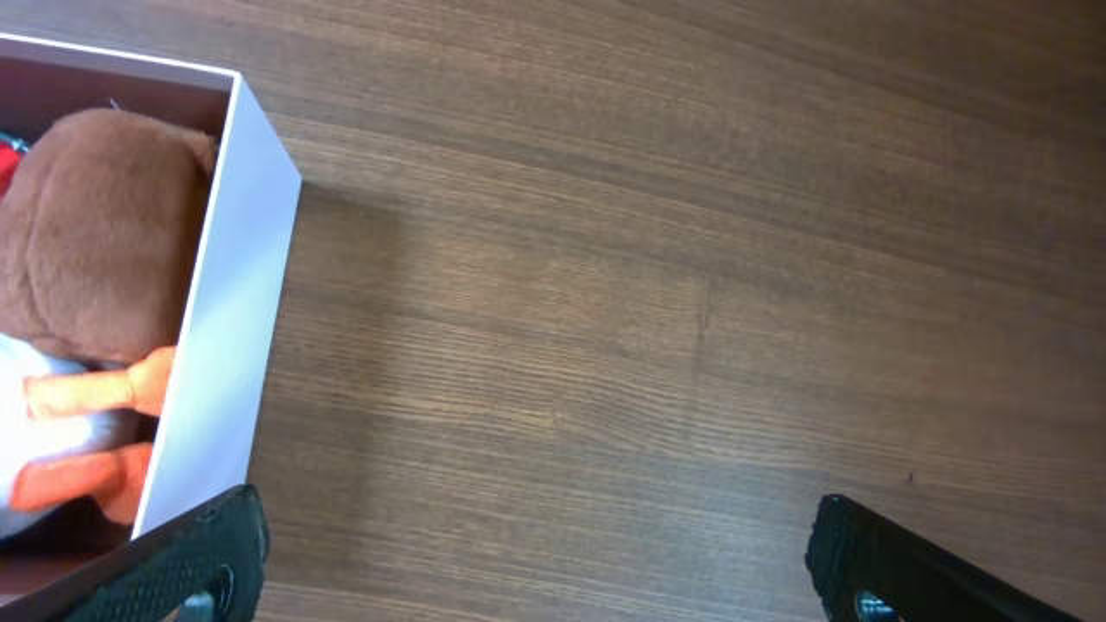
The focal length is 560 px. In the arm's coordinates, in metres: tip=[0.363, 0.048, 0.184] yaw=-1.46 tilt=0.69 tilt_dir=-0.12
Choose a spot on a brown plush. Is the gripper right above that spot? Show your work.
Brown plush: at (106, 199)
Spot straight below the gripper: (476, 469)
Offset right in the image: about -0.142 m
Offset up in the image: about 0.096 m
Image right, in the arm's axes = (cos(yaw), sin(yaw)) = (cos(-1.46), sin(-1.46)) = (0.111, -0.994)
Image up, in the arm's axes = (-sin(yaw), cos(yaw)) = (0.994, 0.111)
Move = offset right * image right + offset up * image up = -0.142 * (0.111, -0.994) + 0.096 * (0.994, 0.111) = (0.080, 0.152) m
New position = tip + move = (0.363, 0.048) + (0.080, 0.152) = (0.443, 0.200) m
Length of the move = sqrt(0.080^2 + 0.152^2) = 0.172 m
Lined up (within 0.02 m)? 0.172 >= 0.02, so no
